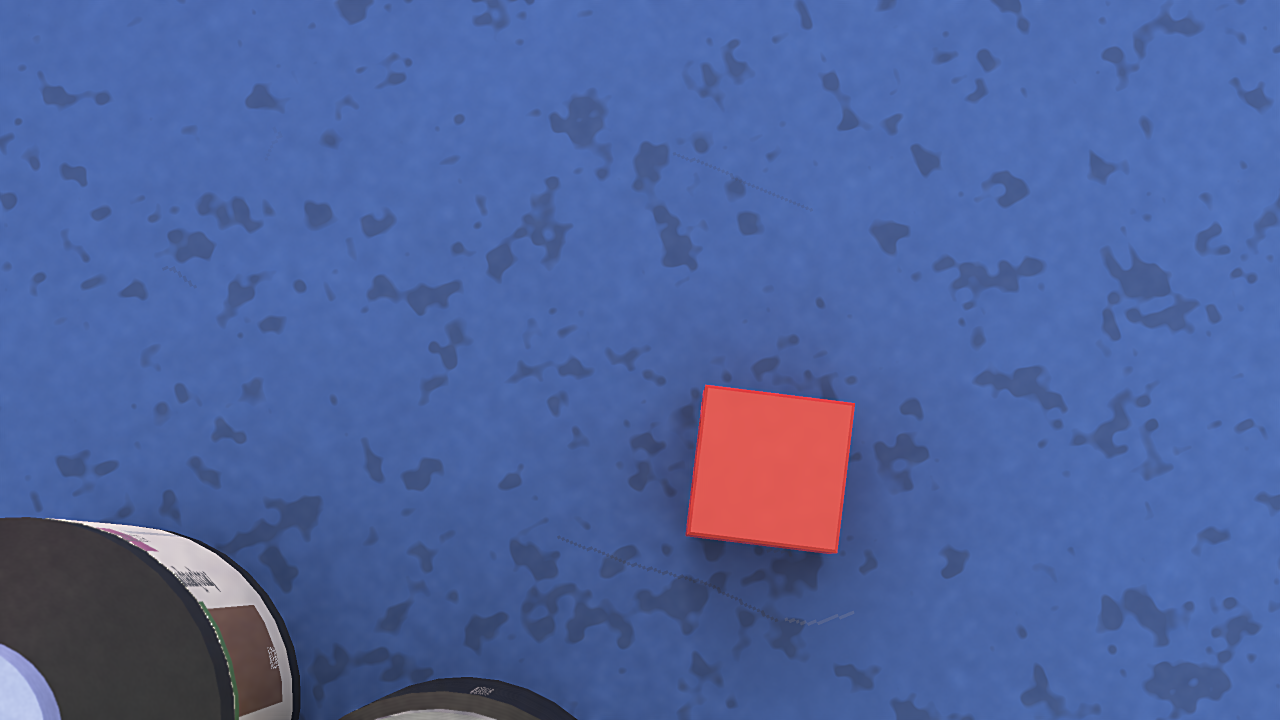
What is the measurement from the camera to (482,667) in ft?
2.025

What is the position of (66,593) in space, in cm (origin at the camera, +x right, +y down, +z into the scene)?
(-9.0, 3.7, 48.8)

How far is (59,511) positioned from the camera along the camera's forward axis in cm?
61.9

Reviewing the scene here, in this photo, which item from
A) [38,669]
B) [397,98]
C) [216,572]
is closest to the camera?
[38,669]

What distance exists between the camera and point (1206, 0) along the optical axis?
2.054ft

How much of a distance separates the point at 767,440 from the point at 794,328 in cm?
3.8

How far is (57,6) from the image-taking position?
0.626 meters

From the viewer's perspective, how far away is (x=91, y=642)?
19.00 inches

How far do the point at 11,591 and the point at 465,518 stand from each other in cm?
14.9

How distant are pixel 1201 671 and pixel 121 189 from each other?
0.237 meters

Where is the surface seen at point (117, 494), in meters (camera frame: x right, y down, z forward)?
(-0.105, 0.027, 0.620)

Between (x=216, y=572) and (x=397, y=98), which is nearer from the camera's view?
(x=216, y=572)

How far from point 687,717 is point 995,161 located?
0.419 feet

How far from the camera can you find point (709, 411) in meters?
0.592

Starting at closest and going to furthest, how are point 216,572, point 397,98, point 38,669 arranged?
point 38,669 → point 216,572 → point 397,98

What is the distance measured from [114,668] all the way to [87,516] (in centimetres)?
14.0

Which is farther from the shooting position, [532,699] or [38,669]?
[532,699]

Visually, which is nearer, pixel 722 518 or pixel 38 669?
pixel 38 669

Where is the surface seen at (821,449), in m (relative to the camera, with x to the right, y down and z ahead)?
(0.035, 0.017, 0.591)

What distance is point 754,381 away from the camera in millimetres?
621

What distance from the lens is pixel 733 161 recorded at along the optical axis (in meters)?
0.624

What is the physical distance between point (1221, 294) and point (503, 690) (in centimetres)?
16.7

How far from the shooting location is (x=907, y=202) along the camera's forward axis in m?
0.623
